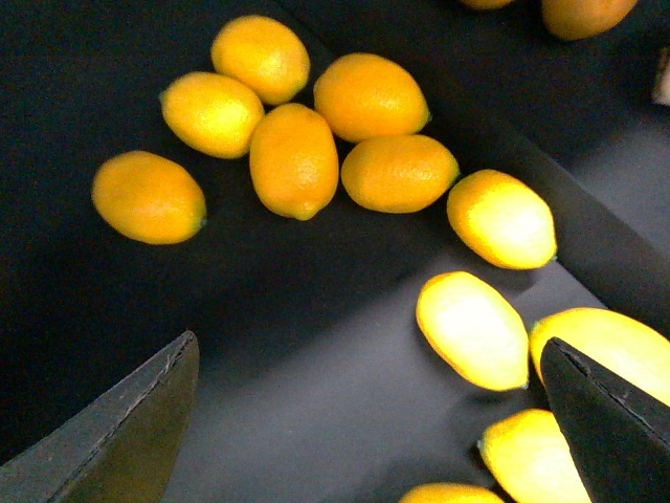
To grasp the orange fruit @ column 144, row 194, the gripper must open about 0.08 meters.
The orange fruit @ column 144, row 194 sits 0.29 meters from the camera.
